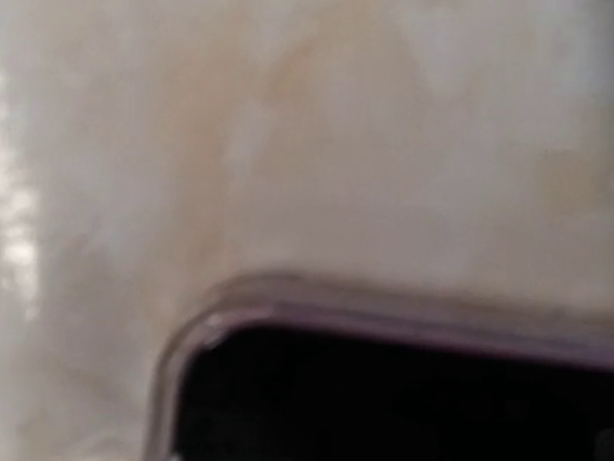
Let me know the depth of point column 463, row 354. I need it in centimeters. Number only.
10.9

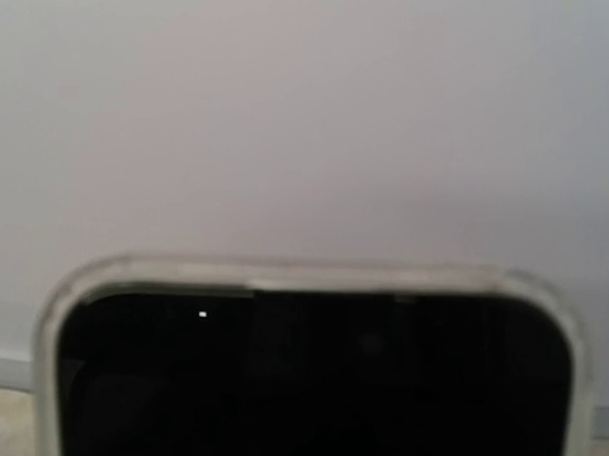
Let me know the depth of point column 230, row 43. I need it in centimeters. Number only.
23.0

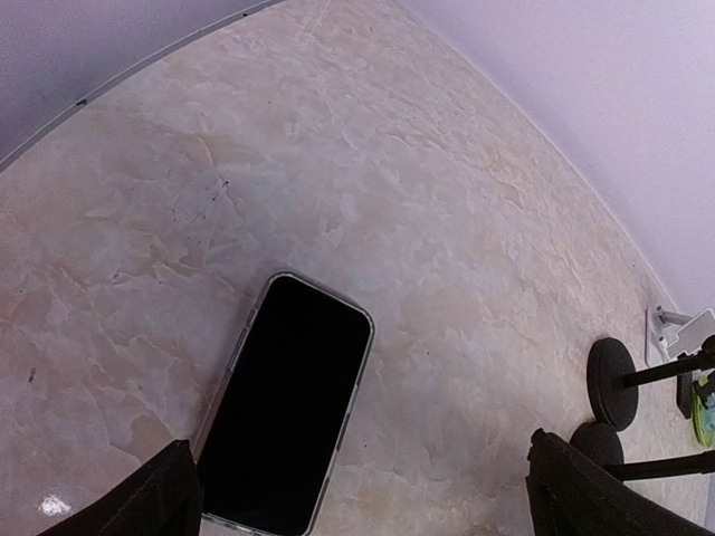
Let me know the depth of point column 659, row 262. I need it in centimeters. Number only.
59.0

